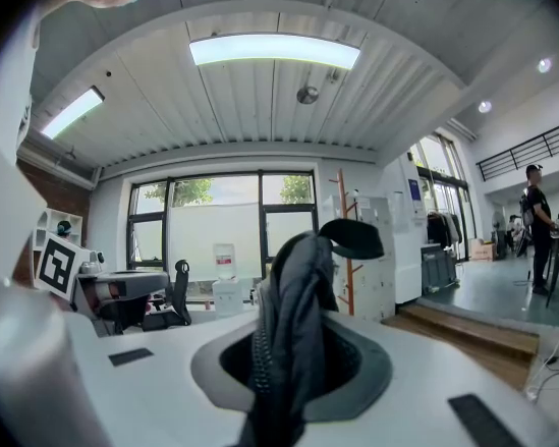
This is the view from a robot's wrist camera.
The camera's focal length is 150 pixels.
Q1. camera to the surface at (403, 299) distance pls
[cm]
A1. approx. 163.9 cm

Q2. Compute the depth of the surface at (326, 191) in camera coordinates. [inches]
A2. approx. 93.6 in

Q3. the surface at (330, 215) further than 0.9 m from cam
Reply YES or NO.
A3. YES

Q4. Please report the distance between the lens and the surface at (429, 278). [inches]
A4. approx. 67.7 in

